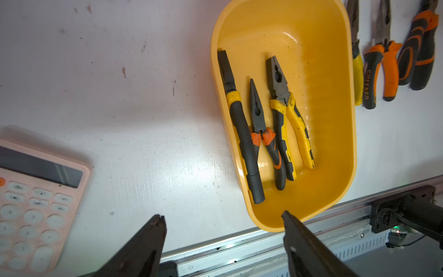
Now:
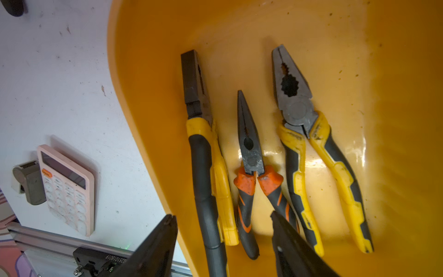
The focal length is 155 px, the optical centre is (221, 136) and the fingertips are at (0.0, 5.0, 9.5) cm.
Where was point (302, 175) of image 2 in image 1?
[285, 127]
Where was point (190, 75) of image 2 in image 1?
[227, 65]
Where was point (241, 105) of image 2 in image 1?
[252, 87]
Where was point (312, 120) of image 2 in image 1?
[288, 95]
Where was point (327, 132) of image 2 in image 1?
[294, 101]
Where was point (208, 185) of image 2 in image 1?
[247, 133]
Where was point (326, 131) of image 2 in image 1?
[294, 101]
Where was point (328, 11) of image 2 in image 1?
[287, 45]
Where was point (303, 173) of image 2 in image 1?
[285, 126]
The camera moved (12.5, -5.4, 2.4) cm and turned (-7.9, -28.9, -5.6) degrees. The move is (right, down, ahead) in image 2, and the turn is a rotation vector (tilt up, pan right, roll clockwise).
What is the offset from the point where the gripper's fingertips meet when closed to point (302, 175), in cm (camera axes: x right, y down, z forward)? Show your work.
Same point in image 1: (285, 127)
Lens distortion: small
Without the rotation = (285, 127) rotated by (7.9, 28.9, 5.6) degrees = (420, 110)
Shift in x = 420 − 302 = 118 px
Pixels from centre = 420 − 221 = 199 px
Depth = (focal length × move right − pixels from centre × move ahead) ÷ shift = (155 × 12.5 − 199 × 2.4) ÷ 118 = (1937.5 − 477.6) ÷ 118 = 1459.9 ÷ 118 = 12.4 cm
Right of the camera = (x − centre x) × depth ÷ focal length = (302 − 221) × 12.4 ÷ 155 = 6.5 cm
Down from the camera = (y − centre y) × depth ÷ focal length = (175 − 136) × 12.4 ÷ 155 = 3.1 cm
Offset = (right, down, depth) − fingertips = (6.5, 3.1, 12.4) − (0.0, 5.0, 9.5) = (6.5, -1.9, 2.9) cm
Between the fingers? no
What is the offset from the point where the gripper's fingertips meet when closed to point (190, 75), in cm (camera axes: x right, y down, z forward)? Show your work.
Same point in image 1: (227, 65)
Lens distortion: small
Without the rotation = (227, 65) rotated by (7.9, 28.9, 5.6) degrees = (330, 25)
Shift in x = 330 − 190 = 140 px
Pixels from centre = 330 − 221 = 109 px
Depth = (focal length × move right − pixels from centre × move ahead) ÷ shift = (155 × 12.5 − 109 × 2.4) ÷ 140 = (1937.5 − 261.6) ÷ 140 = 1675.9 ÷ 140 = 12.0 cm
Right of the camera ≈ -2.4 cm
Down from the camera ≈ -4.4 cm
Offset = (right, down, depth) − fingertips = (-2.4, -4.4, 12.0) − (0.0, 5.0, 9.5) = (-2.4, -9.4, 2.5) cm
Between the fingers? no
